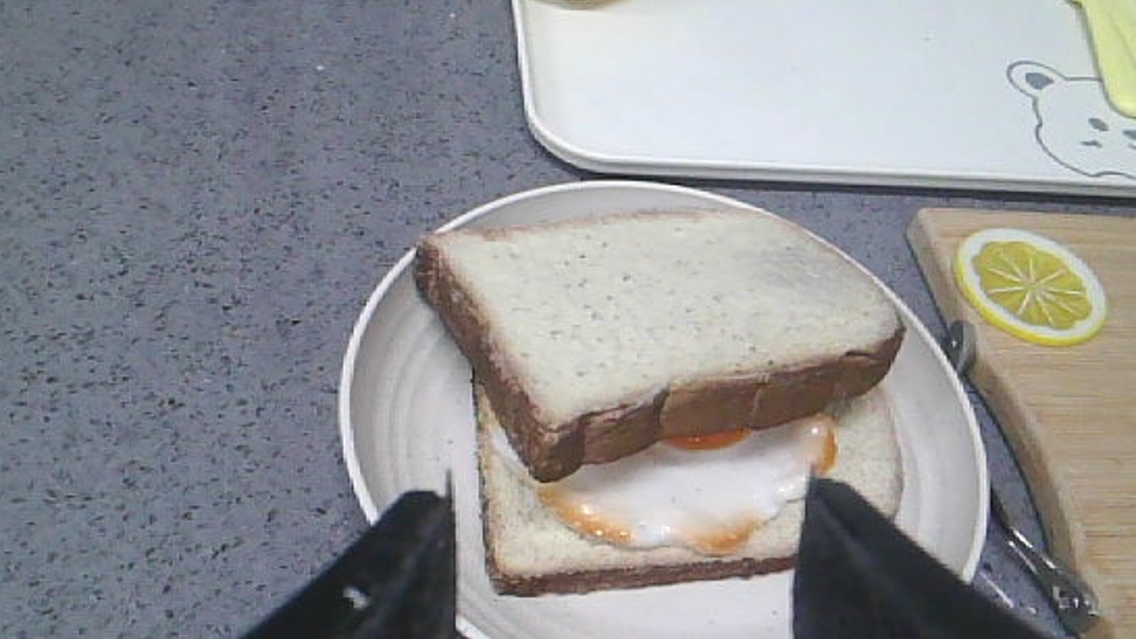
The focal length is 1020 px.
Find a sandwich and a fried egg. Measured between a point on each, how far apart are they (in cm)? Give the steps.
Sandwich: pixel (677, 363), depth ≈ 28.8 cm
Fried egg: pixel (700, 492), depth ≈ 29.9 cm
Gap across the image ≈ 3.9 cm
Depth gap = 29.9 - 28.8 = 1.1 cm
Total distance = √(gap across the image² + depth gap²) = √(3.9² + 1.1²) = 4.1 cm
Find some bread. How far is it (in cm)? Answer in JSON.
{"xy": [612, 336], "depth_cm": 29.5}
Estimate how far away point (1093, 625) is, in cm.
30.8
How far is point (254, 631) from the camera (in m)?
0.082
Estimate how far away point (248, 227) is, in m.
0.368
